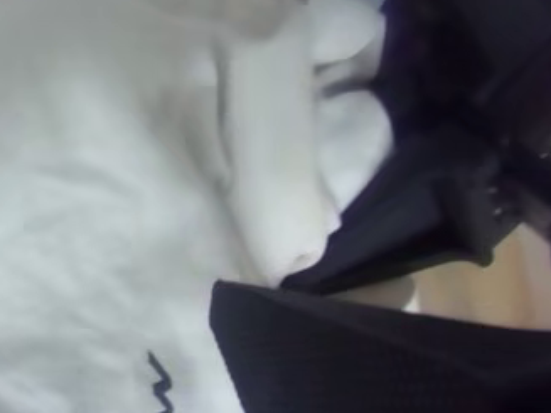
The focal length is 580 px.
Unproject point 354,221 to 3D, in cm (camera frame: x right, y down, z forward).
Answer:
(2.8, 0.6, 20.5)

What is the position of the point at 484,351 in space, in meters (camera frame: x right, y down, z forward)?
(0.026, 0.017, 0.066)

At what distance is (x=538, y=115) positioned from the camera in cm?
20.6

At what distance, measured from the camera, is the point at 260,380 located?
100mm

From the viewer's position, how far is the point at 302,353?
0.088m

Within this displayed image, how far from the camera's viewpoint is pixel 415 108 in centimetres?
22.6

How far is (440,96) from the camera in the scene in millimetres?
216

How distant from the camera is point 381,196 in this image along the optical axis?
0.206 meters

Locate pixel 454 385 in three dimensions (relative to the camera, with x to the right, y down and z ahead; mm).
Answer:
(21, 19, 61)

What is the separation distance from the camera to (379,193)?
0.679 ft

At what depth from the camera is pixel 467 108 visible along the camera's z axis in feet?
0.685

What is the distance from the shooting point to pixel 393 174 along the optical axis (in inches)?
8.21
